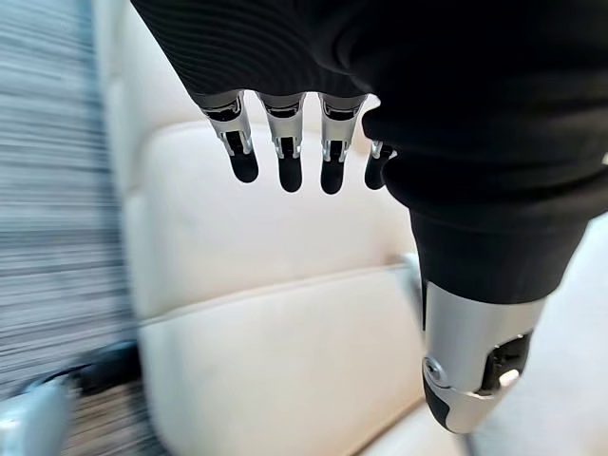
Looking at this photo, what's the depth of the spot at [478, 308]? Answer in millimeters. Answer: 61 millimeters
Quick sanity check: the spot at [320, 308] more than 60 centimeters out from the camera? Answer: No
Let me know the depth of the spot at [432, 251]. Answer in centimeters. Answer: 6.4 centimeters
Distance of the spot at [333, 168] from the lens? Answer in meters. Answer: 0.177 meters
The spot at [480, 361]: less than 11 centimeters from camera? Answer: Yes
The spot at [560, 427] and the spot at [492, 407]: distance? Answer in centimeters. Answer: 47.6 centimeters
